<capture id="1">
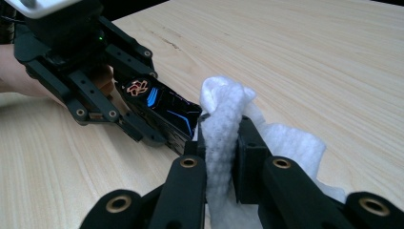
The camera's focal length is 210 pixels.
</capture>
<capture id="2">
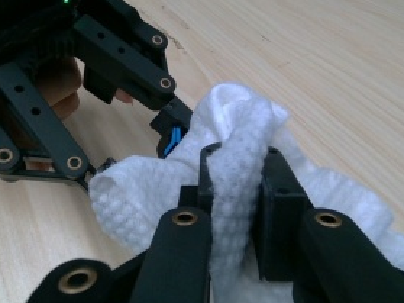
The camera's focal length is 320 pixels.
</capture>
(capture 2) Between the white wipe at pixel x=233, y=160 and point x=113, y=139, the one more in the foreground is the white wipe at pixel x=233, y=160.
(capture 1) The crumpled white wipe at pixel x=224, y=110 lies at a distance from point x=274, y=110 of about 0.142 m.
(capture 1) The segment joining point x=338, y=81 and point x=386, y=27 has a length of 0.160 m.
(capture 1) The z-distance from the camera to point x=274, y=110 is 0.214 m.
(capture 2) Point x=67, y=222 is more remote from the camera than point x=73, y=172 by 0.063 m.
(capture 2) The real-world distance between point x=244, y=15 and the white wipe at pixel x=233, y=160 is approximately 0.300 m.
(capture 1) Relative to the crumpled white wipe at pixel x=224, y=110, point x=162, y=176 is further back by 0.088 m.
